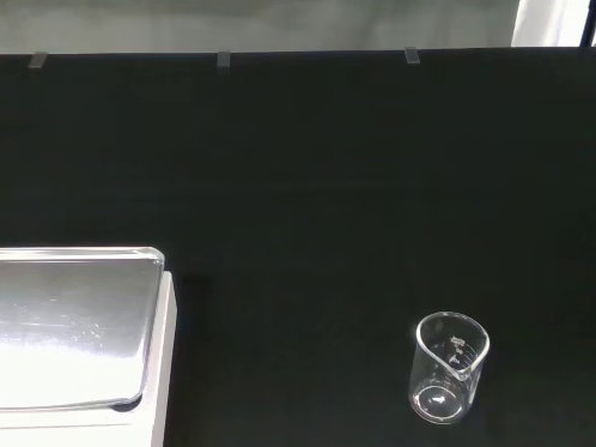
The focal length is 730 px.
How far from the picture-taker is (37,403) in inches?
20.04

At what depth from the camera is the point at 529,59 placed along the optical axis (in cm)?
105.0

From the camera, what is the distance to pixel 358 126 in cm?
91.3

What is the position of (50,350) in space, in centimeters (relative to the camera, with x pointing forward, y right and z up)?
(54.3, -18.4, -9.5)

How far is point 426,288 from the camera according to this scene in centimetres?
70.2

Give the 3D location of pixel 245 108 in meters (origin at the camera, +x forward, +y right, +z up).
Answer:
(0.938, -0.067, 0.148)

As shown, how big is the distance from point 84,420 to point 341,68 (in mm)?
654

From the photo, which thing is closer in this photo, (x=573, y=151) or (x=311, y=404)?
(x=311, y=404)

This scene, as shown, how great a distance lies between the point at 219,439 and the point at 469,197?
0.398 meters

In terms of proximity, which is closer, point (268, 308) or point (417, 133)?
point (268, 308)

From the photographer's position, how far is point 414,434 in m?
0.580

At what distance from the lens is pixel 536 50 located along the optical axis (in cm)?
107.0

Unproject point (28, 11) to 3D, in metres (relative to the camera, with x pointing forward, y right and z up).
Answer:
(1.035, -0.384, 0.302)

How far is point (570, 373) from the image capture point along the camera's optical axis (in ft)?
2.072

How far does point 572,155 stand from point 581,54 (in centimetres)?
26.0

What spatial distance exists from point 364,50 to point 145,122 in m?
0.355

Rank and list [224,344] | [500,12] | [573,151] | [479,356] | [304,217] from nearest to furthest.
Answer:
1. [479,356]
2. [224,344]
3. [304,217]
4. [573,151]
5. [500,12]

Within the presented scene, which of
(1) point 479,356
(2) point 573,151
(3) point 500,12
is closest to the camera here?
(1) point 479,356

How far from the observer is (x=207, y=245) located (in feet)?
2.424

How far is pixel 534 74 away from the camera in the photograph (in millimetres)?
1018

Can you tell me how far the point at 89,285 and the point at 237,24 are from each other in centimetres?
58.2

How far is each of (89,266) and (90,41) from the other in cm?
55.8

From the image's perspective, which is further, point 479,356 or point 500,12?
point 500,12
